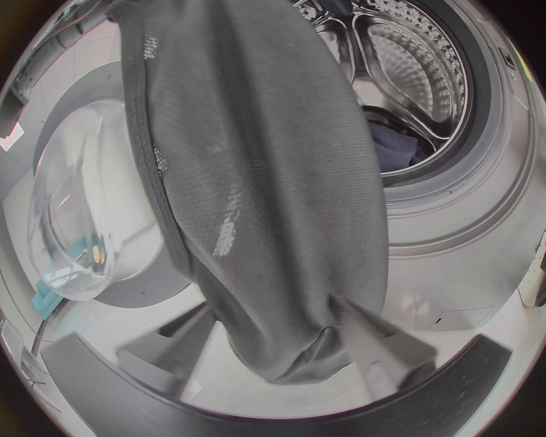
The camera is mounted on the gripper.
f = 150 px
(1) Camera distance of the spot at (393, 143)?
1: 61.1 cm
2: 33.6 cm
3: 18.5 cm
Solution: 3: 18.5 cm
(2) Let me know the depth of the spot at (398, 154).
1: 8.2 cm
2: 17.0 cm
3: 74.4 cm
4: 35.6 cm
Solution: 2: 17.0 cm
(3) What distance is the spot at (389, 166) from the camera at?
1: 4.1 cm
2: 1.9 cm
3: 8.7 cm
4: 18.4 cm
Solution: 4: 18.4 cm
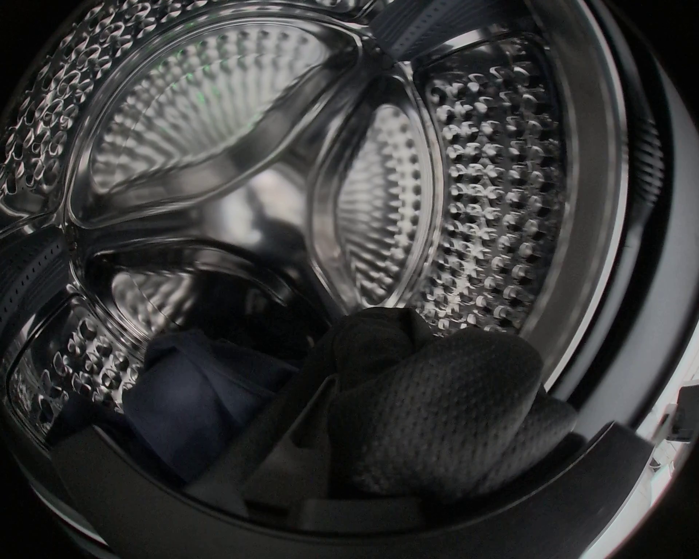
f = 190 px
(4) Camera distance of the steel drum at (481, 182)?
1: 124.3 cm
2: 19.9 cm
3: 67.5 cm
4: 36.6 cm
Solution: 2: 19.9 cm
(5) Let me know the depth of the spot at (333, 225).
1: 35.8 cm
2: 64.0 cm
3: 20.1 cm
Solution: 3: 20.1 cm
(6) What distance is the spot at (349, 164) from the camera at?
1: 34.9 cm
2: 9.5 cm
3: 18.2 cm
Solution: 3: 18.2 cm
